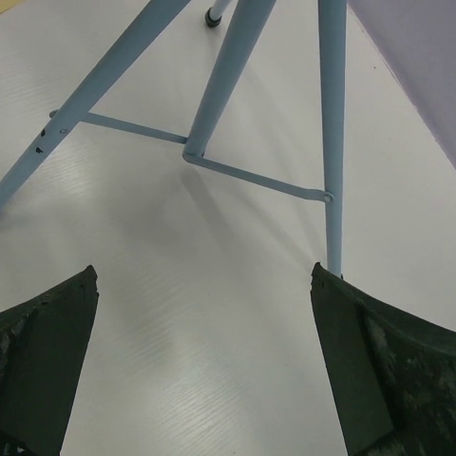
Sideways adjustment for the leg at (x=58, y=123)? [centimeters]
9.3 centimeters to the left.

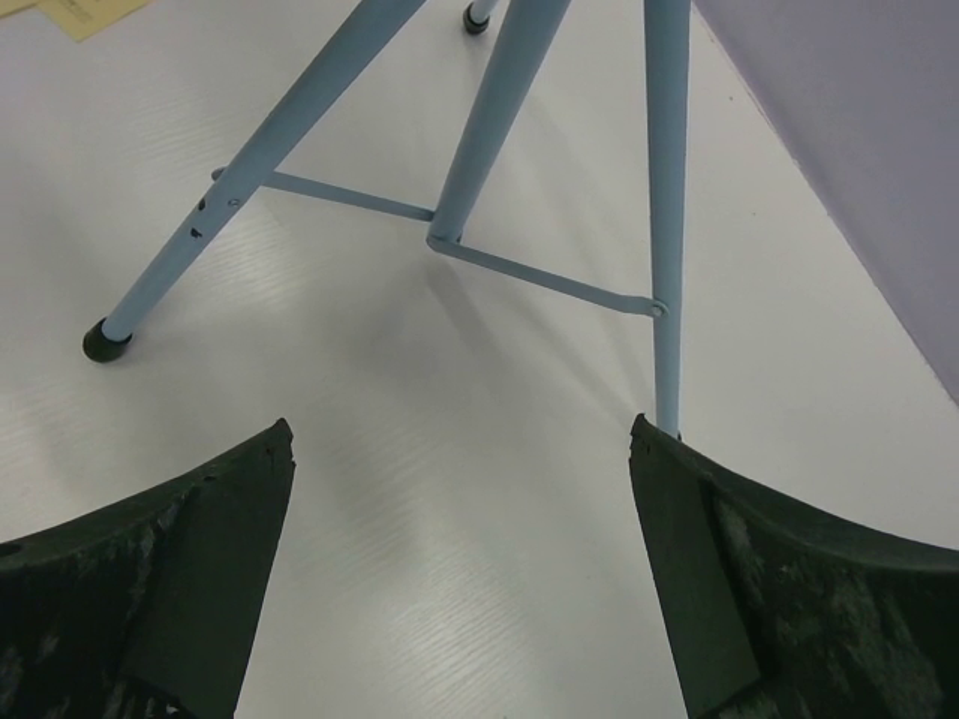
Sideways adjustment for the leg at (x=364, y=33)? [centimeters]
2.9 centimeters to the left.

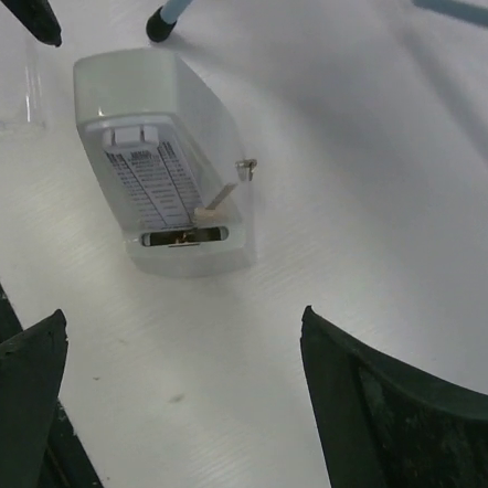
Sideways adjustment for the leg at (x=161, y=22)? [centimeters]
2.2 centimeters to the left.

